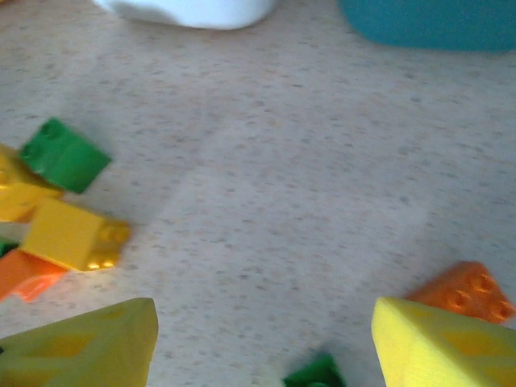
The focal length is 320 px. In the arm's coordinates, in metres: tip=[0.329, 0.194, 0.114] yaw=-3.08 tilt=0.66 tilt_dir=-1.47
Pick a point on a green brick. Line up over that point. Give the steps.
Green brick: at (316, 372)
Going straight down, the gripper lands at: (269, 287)
Gap right in the picture ≈ 0.025 m
Gap up in the picture ≈ -0.045 m
Picture right, in the arm's axes = (cos(yaw), sin(yaw)) = (cos(-3.08), sin(-3.08)) = (-0.998, -0.062)
Picture up, in the arm's axes = (-sin(yaw), cos(yaw)) = (0.062, -0.998)
Move = gap right × picture right + gap up × picture up = 0.025 × (-0.998, -0.062) + (-0.045) × (0.062, -0.998) = (-0.028, 0.043) m
Goal = tip + move = (0.329, 0.194) + (-0.028, 0.043) = (0.301, 0.237) m
Length of the move = √((-0.028)² + 0.043²) = 0.051 m
Lined up before moving (within 0.02 m)? 0.051 ≥ 0.02, so no
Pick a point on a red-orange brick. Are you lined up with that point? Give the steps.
Red-orange brick: at (468, 290)
Going straight down, the gripper lands at: (269, 287)
Gap right in the picture ≈ 0.106 m
Gap up in the picture ≈ -0.001 m
Picture right, in the arm's axes = (cos(yaw), sin(yaw)) = (cos(-3.08), sin(-3.08)) = (-0.998, -0.062)
Picture up, in the arm's axes = (-sin(yaw), cos(yaw)) = (0.062, -0.998)
Move = gap right × picture right + gap up × picture up = 0.106 × (-0.998, -0.062) + (-0.001) × (0.062, -0.998) = (-0.106, -0.006) m
Goal = tip + move = (0.329, 0.194) + (-0.106, -0.006) = (0.223, 0.188) m
Length of the move = √((-0.106)² + (-0.006)²) = 0.106 m
Lined up (within 0.02 m)? 0.106 ≥ 0.02, so no
